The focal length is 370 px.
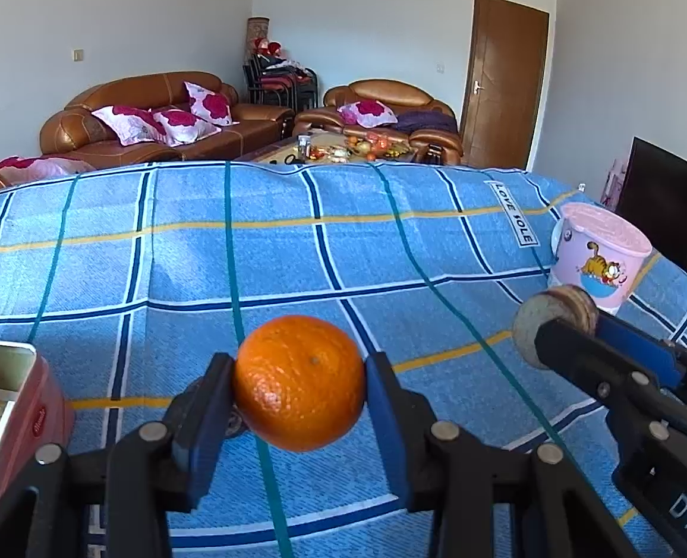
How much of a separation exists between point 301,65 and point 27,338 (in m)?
4.309

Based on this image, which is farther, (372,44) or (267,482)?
(372,44)

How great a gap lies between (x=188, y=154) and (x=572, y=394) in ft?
7.288

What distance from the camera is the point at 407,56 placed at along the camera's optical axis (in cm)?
346.1

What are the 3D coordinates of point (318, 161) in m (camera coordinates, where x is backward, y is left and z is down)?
(-1.722, 0.117, -0.575)

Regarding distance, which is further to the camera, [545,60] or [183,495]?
[545,60]

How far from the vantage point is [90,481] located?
0.186 ft

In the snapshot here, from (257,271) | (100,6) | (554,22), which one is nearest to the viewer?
(257,271)

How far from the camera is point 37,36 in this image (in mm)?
1276

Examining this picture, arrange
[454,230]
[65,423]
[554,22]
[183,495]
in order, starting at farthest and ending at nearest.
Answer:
[554,22] → [454,230] → [65,423] → [183,495]

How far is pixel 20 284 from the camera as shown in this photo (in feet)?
0.688

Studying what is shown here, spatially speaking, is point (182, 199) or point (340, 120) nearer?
point (182, 199)

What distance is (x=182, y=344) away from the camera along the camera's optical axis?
0.207m

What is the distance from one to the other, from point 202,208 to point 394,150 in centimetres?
193.5

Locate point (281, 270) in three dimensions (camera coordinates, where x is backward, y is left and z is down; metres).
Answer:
(-0.279, 0.048, -0.006)

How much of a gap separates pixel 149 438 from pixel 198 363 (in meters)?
0.137

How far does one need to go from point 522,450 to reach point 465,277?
0.176m

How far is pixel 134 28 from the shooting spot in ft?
6.679

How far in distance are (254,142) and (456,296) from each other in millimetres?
2702

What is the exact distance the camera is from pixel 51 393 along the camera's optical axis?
0.127 meters

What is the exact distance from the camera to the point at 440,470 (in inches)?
2.85

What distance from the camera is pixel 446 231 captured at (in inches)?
13.77

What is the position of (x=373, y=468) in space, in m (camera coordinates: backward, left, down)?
(-0.160, -0.017, 0.092)
